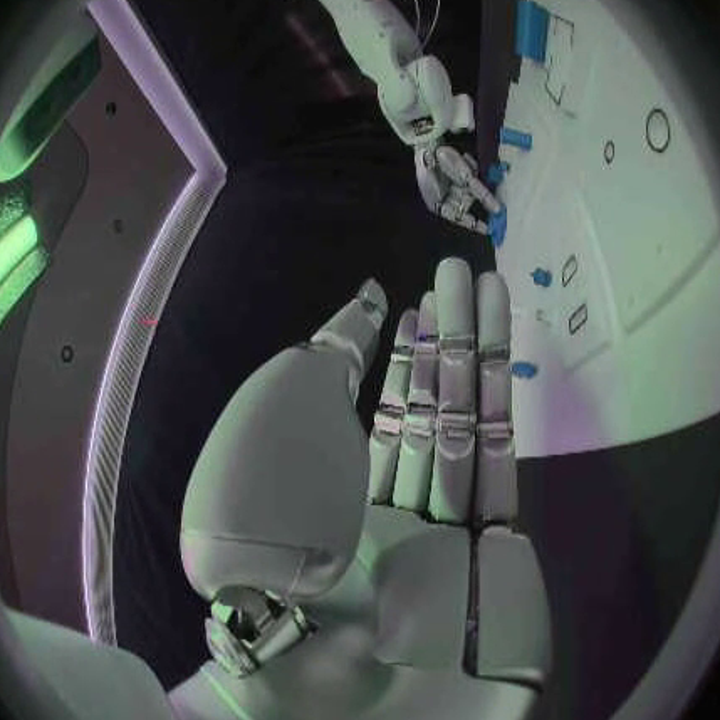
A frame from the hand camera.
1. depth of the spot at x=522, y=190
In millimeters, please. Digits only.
218
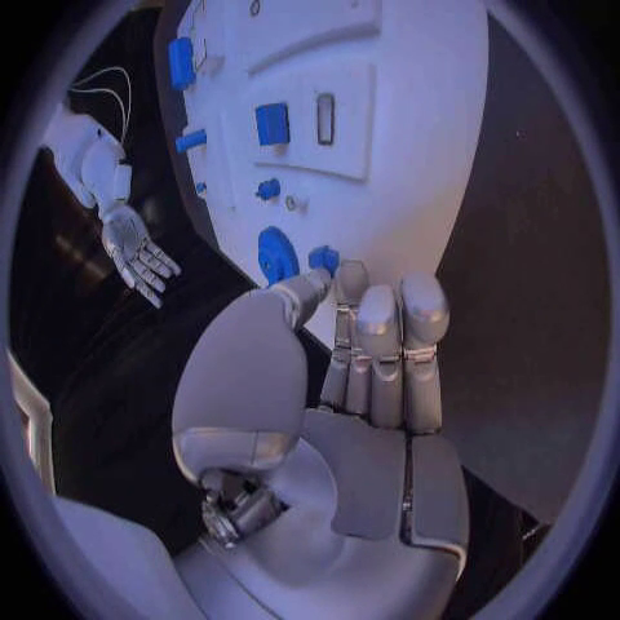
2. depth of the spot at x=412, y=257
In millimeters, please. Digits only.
98
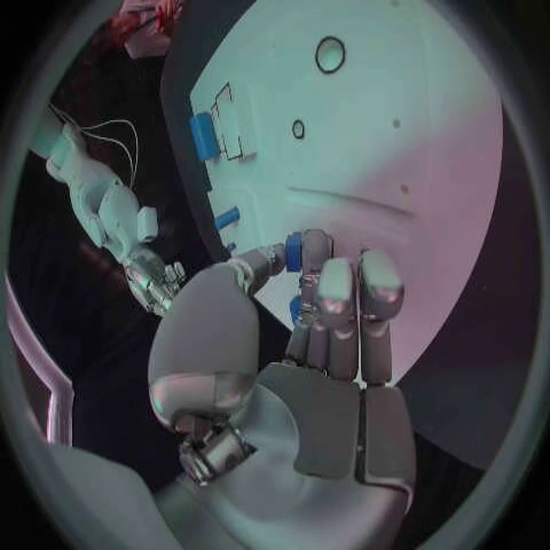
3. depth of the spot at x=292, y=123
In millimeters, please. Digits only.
104
